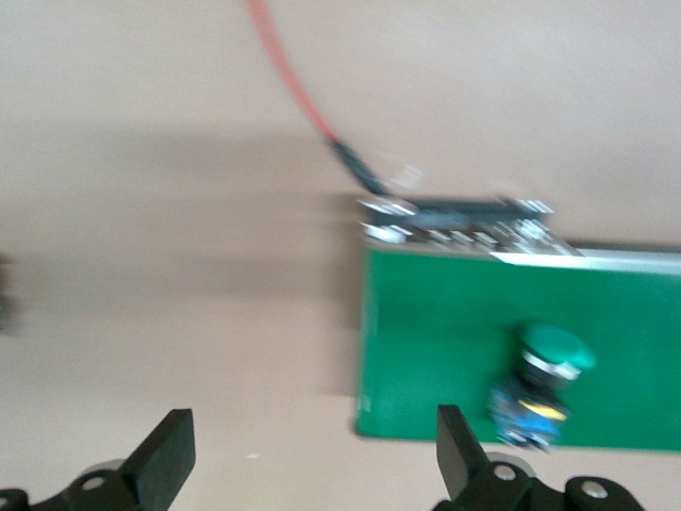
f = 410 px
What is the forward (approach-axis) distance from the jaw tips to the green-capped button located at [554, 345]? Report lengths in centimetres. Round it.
Estimated 10 centimetres.
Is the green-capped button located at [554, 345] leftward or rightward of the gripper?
right
